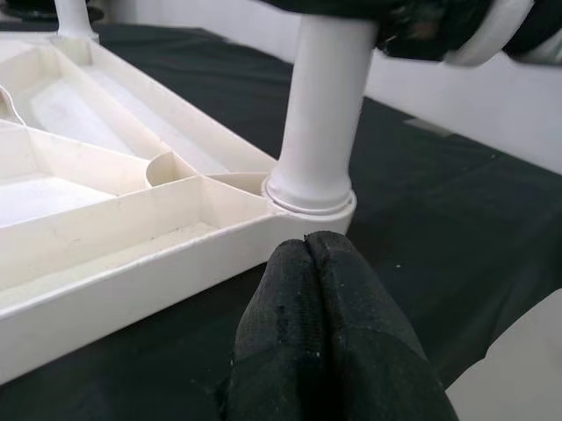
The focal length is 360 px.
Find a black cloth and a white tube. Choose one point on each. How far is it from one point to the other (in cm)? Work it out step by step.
Black cloth: pixel (457, 223), depth ≈ 28.8 cm
White tube: pixel (309, 181), depth ≈ 20.8 cm
Offset in the image plane ≈ 12.9 cm
Depth offset = 28.8 - 20.8 = 8.0 cm
Total distance = √(offset in the image plane² + depth offset²) = √(12.9² + 8.0²) = 15.2 cm
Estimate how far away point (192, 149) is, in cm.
33.7
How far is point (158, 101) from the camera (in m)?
0.382
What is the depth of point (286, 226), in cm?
21.0
